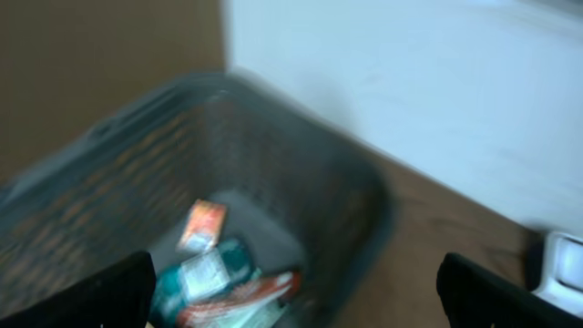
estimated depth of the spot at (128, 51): 51.4 centimeters
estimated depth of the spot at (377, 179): 31.5 centimeters
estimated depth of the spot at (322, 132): 34.6 centimeters
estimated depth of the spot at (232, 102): 37.9 centimeters
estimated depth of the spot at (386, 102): 58.6 centimeters
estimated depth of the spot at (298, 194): 43.2 centimeters
